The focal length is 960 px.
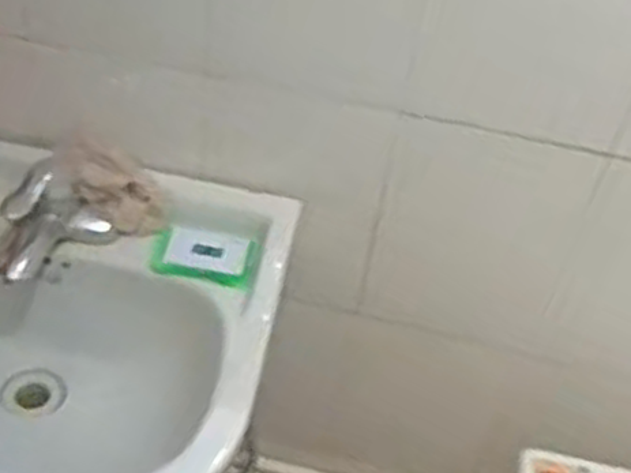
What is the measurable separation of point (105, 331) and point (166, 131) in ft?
0.858

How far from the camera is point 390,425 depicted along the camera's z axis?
132.4 cm

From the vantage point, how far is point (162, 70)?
112.8 cm

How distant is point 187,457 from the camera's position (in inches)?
34.24

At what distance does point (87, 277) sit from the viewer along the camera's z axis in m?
1.074

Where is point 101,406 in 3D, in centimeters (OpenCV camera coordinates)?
(-25.3, 20.1, 110.4)

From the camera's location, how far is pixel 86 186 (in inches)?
41.30

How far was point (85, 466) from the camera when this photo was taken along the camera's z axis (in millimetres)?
1098

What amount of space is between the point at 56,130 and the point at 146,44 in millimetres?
155

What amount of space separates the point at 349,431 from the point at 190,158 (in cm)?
44.0

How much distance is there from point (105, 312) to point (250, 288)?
195 millimetres

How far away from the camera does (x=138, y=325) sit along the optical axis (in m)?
1.102

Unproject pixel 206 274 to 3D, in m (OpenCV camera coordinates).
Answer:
(-0.119, 0.041, 1.029)

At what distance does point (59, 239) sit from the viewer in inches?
40.99

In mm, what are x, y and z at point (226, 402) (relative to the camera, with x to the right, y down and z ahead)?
(-86, 160, 914)

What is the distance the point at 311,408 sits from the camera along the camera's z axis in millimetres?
1312

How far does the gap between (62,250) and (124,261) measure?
0.073 m

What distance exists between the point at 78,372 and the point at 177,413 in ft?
0.415
